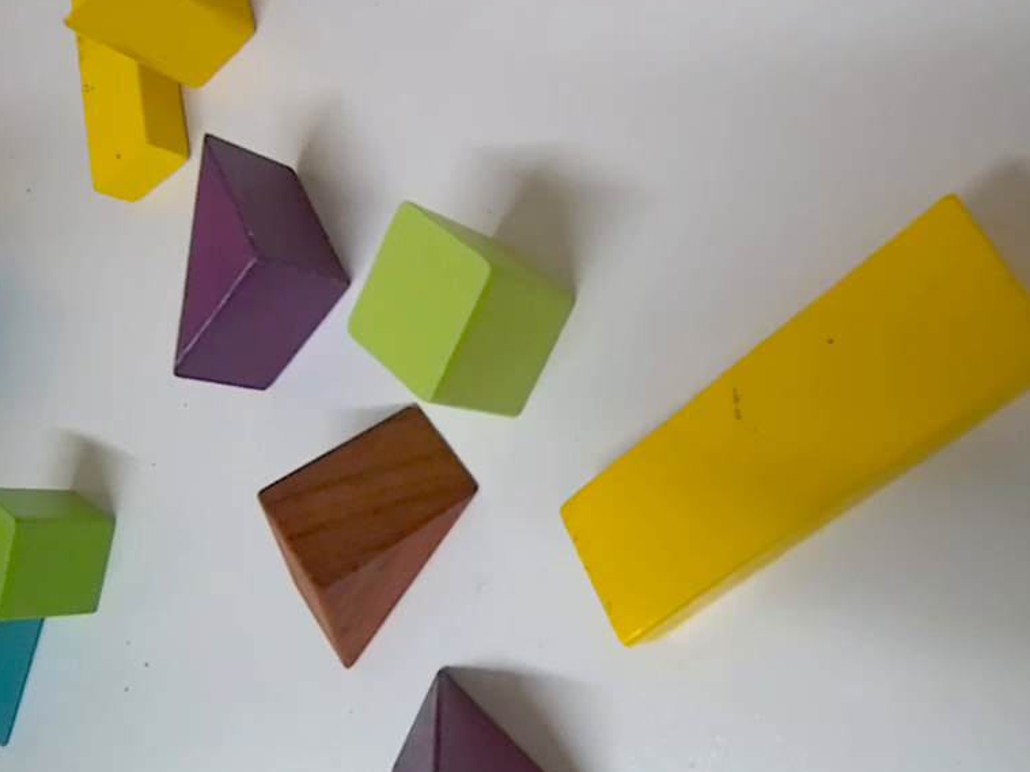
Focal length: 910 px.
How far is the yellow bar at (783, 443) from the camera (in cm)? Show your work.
Real size ≈ 8.7 cm
Opposite edges: (594, 585), (1011, 274)
Apparent size = sqrt((1011 - 594)^2 + (585 - 274)^2) = 520 px
Depth = focal length * real size / apparent size = 910 * 8.7 / 520 = 15.2 cm
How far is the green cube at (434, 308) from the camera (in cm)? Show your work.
Real size ≈ 4.0 cm
Opposite edges: (369, 277), (544, 361)
Apparent size = sqrt((544 - 369)^2 + (361 - 277)^2) = 194 px
Depth = focal length * real size / apparent size = 910 * 4.0 / 194 = 18.8 cm
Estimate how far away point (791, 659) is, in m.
0.17
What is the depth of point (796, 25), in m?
0.18
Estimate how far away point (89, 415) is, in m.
0.29
